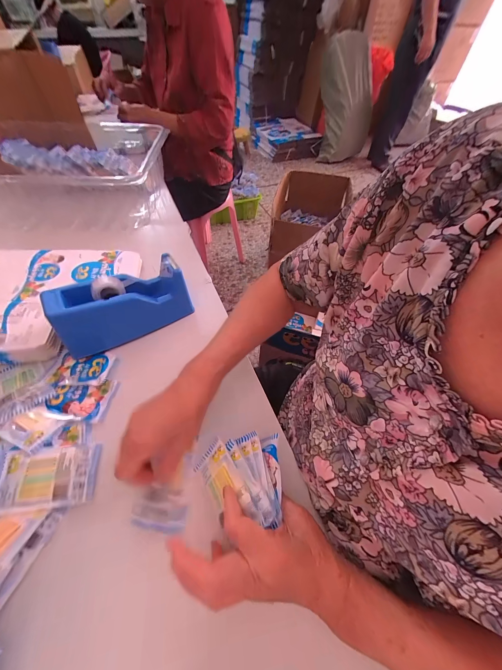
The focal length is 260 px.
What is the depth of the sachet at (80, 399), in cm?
36.5
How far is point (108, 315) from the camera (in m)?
0.375
